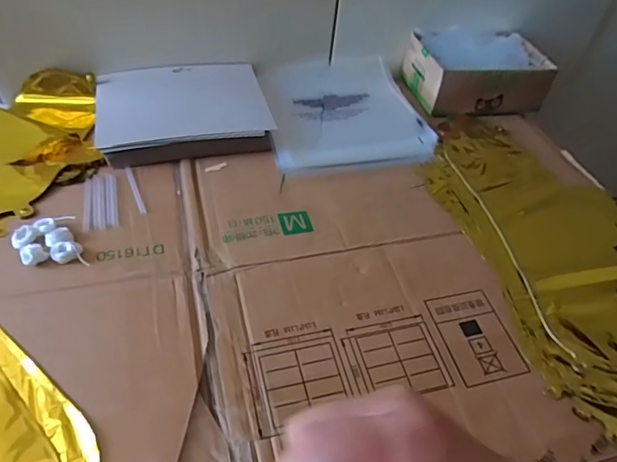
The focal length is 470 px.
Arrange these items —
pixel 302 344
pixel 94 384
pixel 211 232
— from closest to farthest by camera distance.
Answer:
pixel 94 384 → pixel 302 344 → pixel 211 232

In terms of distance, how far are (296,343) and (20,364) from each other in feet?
0.739

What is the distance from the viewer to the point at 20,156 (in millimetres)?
552

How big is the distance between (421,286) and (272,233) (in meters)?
0.165

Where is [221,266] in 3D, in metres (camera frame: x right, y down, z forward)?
(-0.086, 0.036, 0.472)

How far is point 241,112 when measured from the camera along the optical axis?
2.036 feet

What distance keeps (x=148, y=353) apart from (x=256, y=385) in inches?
3.81

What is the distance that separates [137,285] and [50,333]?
0.268ft

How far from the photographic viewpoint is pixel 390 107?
693 mm

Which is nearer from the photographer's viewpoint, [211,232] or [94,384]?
[94,384]

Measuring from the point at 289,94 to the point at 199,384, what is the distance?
1.480ft

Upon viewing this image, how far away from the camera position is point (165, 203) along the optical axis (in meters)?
0.529

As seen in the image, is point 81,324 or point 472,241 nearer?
point 81,324

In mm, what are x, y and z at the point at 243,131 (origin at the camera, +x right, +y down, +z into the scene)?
(-82, -127, 602)

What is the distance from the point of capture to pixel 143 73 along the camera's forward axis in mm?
661

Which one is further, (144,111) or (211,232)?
(144,111)

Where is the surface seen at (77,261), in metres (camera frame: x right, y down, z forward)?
(-0.223, 0.029, 0.458)

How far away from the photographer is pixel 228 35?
0.742 metres

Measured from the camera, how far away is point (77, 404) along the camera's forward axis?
14.45 inches

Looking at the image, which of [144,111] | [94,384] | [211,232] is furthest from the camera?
[144,111]

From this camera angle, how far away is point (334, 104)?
688 millimetres

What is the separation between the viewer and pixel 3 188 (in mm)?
517

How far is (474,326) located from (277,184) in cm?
27.0
